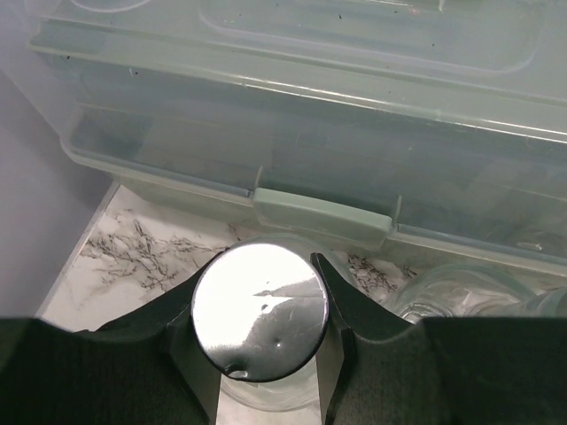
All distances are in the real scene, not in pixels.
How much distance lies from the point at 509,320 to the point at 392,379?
18 mm

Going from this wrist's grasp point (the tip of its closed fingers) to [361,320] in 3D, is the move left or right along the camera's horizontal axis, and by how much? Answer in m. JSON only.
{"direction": "right", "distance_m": 0.024}

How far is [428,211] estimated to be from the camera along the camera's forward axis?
234mm

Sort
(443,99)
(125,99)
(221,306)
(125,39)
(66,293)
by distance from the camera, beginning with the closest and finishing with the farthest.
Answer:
(221,306), (443,99), (125,39), (125,99), (66,293)

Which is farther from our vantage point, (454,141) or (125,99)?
(125,99)

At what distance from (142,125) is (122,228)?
0.601 feet

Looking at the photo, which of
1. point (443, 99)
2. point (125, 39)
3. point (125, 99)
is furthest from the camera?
point (125, 99)

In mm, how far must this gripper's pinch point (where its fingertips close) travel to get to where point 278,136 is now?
75

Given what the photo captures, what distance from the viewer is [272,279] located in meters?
0.088

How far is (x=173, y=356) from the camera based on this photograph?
0.238 ft

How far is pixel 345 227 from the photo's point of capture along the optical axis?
8.65 inches

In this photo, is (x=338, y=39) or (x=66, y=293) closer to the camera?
(x=338, y=39)

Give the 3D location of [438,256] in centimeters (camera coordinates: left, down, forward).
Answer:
(-11.5, 3.0, 26.1)

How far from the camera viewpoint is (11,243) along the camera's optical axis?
0.323 meters

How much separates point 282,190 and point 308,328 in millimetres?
163

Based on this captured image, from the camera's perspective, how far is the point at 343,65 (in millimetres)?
162

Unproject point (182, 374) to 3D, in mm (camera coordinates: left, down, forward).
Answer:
(24, 36, 79)

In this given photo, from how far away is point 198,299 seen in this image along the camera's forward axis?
0.088 metres

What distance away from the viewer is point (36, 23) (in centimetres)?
18.5

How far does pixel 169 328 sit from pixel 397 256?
0.265 meters

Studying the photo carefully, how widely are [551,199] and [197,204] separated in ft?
0.860

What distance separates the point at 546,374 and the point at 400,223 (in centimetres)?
20.6

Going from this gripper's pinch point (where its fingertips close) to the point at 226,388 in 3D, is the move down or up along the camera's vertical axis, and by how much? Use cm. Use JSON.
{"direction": "down", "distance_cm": 12.4}

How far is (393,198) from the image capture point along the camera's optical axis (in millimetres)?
224

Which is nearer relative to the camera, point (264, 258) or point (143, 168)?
point (264, 258)

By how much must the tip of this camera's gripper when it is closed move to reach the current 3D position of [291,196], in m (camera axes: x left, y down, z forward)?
(-0.010, -0.032, 0.070)

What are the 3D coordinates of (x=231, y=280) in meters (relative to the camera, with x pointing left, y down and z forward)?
(0.014, 0.016, 0.089)
